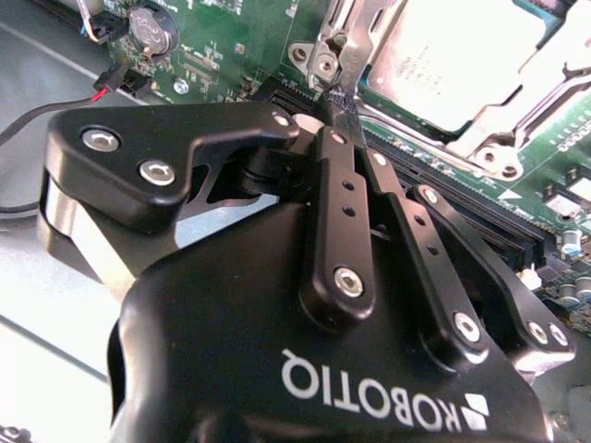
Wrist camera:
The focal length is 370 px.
how much further back is the surface at column 299, row 77 compared to the surface at column 463, row 92
Answer:
1.2 inches
Which is the more distant of the surface at column 130, row 113 and the surface at column 412, row 109?
Answer:
The surface at column 412, row 109
At what distance from the camera does the surface at column 561, row 42 appear?
Answer:
4.0 inches
Next: the surface at column 422, row 290 or the surface at column 426, row 154, which is closer to the camera?
Answer:
The surface at column 422, row 290
Between the surface at column 426, row 154 and the surface at column 130, row 113, how far is it?
Answer:
4.6 inches
